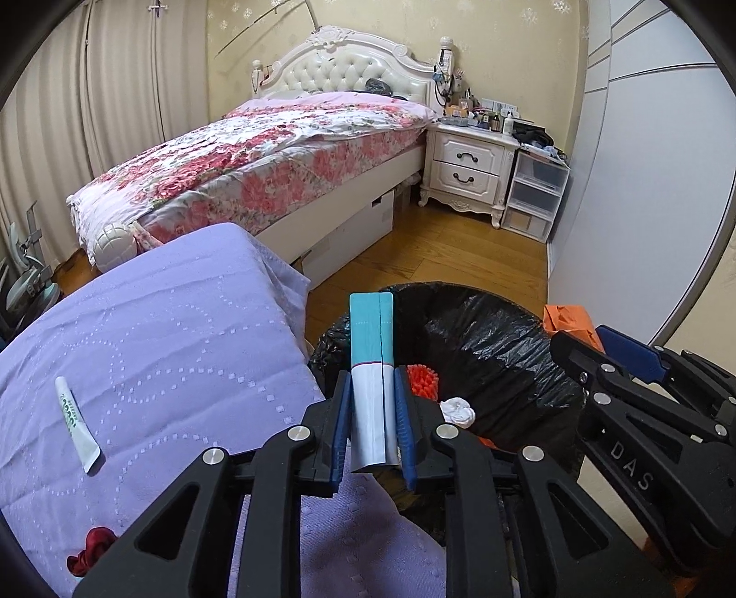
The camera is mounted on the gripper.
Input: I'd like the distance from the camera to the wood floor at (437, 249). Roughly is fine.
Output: Measured from the camera, the wood floor at (437, 249) is 1384 millimeters away.
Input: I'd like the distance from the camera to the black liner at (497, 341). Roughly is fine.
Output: Measured from the camera, the black liner at (497, 341) is 302 millimeters away.
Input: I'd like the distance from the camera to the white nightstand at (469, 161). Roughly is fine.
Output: Measured from the camera, the white nightstand at (469, 161) is 1385 millimeters away.
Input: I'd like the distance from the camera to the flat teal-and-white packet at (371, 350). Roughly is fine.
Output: Measured from the camera, the flat teal-and-white packet at (371, 350) is 126 millimeters away.
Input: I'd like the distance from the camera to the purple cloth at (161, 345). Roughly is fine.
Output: Measured from the camera, the purple cloth at (161, 345) is 162 millimeters away.
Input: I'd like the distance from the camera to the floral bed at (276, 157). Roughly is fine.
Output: Measured from the camera, the floral bed at (276, 157) is 649 millimeters away.
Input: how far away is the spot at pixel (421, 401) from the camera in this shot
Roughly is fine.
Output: From where the picture was taken, the spot at pixel (421, 401) is about 97 millimeters away.
